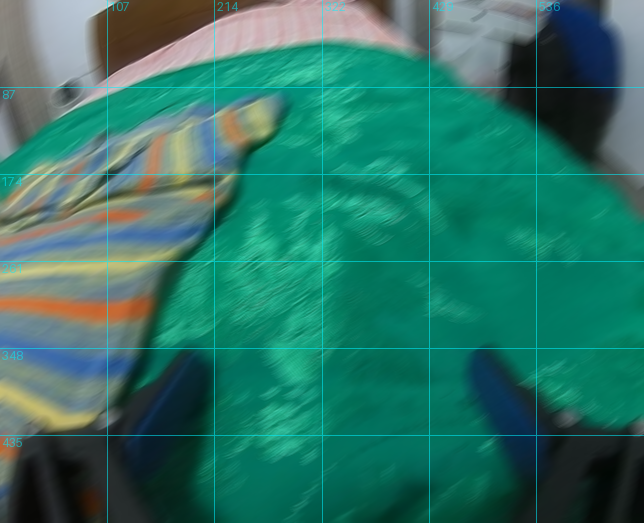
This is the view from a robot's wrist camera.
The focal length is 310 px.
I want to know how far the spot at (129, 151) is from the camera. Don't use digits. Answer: twenty-six centimetres
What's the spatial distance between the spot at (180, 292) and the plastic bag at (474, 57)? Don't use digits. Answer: one hundred sixty-one centimetres
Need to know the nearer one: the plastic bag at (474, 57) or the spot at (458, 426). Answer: the spot at (458, 426)
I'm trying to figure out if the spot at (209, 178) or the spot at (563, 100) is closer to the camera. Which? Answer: the spot at (209, 178)
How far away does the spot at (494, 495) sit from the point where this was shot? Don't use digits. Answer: six centimetres
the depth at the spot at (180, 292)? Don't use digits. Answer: thirteen centimetres
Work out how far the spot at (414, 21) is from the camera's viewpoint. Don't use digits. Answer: one hundred thirty centimetres
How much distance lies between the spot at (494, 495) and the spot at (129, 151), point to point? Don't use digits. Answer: thirty-seven centimetres
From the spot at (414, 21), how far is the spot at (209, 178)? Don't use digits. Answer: one hundred eighty centimetres
